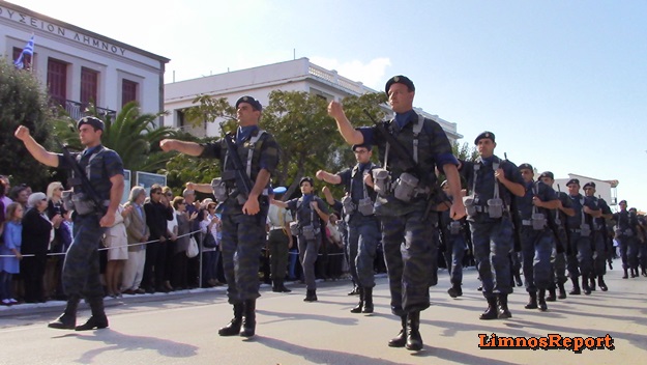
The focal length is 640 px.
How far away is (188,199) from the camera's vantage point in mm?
13938

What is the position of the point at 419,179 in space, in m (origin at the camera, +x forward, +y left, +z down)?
(5.31, -0.80, -0.02)

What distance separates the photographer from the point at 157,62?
35.6 meters

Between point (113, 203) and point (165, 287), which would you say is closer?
point (113, 203)

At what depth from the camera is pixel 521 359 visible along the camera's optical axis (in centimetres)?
500

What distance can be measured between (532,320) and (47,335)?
5.31 metres

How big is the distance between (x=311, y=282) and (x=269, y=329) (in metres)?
3.62

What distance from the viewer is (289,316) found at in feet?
25.9

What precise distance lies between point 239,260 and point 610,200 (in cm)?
4176

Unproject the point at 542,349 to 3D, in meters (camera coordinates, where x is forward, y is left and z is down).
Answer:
(5.44, -1.88, 1.43)

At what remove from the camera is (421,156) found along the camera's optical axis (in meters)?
5.41

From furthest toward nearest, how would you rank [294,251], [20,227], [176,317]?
[294,251]
[20,227]
[176,317]

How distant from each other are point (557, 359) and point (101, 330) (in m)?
4.42

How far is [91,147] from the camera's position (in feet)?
22.1

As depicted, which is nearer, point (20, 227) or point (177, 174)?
point (20, 227)

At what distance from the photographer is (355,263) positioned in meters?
8.94

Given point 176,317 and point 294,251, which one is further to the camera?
point 294,251

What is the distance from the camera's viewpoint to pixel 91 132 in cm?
669

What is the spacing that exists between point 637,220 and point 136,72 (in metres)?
25.6

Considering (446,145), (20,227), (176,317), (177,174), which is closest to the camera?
(446,145)

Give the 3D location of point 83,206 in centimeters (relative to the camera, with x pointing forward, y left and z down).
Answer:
(641, 242, 25)

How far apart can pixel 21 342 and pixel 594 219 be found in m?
10.8

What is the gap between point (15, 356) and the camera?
5223 millimetres
